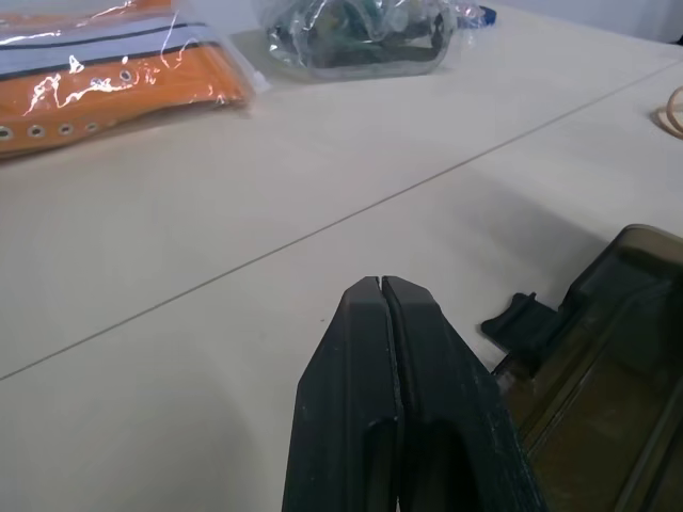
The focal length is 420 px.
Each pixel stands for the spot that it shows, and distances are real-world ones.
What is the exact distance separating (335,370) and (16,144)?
1.022 feet

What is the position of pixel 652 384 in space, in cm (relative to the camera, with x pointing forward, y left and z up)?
(16.3, -12.2, -4.9)

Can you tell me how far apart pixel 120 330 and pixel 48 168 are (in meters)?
0.178

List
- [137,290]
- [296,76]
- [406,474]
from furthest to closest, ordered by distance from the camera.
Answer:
[296,76] → [137,290] → [406,474]

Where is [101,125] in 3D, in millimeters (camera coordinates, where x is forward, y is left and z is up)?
(302, 172, 96)

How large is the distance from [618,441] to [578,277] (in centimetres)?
7.5

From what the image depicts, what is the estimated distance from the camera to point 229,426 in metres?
0.156

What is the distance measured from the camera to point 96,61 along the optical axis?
0.287 m

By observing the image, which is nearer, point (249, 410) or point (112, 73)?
point (249, 410)

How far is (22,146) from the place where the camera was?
0.908ft

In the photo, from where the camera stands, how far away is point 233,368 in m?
0.175

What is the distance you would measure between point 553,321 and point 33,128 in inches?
12.96

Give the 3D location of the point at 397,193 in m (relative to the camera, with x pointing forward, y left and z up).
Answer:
(0.273, -0.036, 0.042)

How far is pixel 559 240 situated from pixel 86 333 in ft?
0.807

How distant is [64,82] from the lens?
0.899ft

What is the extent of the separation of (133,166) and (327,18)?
0.761ft

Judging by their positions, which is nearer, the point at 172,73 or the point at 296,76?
the point at 172,73

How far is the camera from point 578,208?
10.31 inches

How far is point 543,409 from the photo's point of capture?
158 mm

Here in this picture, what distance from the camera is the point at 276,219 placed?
0.251 meters

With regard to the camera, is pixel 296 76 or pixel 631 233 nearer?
pixel 631 233

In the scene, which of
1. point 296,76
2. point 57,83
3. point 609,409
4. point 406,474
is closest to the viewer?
point 406,474

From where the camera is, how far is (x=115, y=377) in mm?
172
